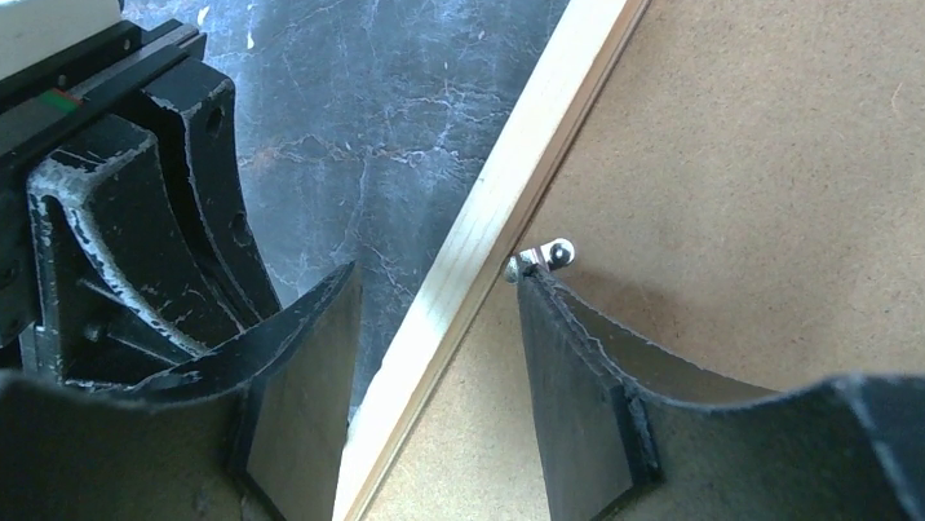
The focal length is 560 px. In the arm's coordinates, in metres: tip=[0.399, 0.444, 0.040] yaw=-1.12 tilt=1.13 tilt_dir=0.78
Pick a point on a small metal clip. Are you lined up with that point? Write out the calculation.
Small metal clip: pixel (543, 255)
Where the gripper would land if lowered straight down: (463, 276)
Gap right in the image: about 0.021 m
Gap up in the image: about 0.006 m
Image right, in the arm's axes = (cos(yaw), sin(yaw)) = (cos(-1.12), sin(-1.12)) = (0.436, -0.900)
Image up, in the arm's axes = (-sin(yaw), cos(yaw)) = (0.900, 0.436)
Move = gap right * image right + gap up * image up = 0.021 * (0.436, -0.900) + 0.006 * (0.900, 0.436) = (0.015, -0.016) m
Goal = tip + move = (0.399, 0.444) + (0.015, -0.016) = (0.414, 0.428) m
Length of the move = sqrt(0.015^2 + (-0.016)^2) = 0.022 m
Lined up (within 0.02 m)? 0.022 >= 0.02, so no
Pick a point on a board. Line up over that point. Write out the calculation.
Board: pixel (779, 159)
Where the gripper would land if lowered straight down: (463, 276)
Gap right in the image: about 0.079 m
Gap up in the image: about 0.026 m
Image right, in the arm's axes = (cos(yaw), sin(yaw)) = (cos(-1.12), sin(-1.12)) = (0.436, -0.900)
Image up, in the arm's axes = (-sin(yaw), cos(yaw)) = (0.900, 0.436)
Move = gap right * image right + gap up * image up = 0.079 * (0.436, -0.900) + 0.026 * (0.900, 0.436) = (0.058, -0.060) m
Goal = tip + move = (0.399, 0.444) + (0.058, -0.060) = (0.457, 0.384) m
Length of the move = sqrt(0.058^2 + (-0.060)^2) = 0.083 m
Lined up before the move (within 0.02 m)? 0.083 >= 0.02, so no
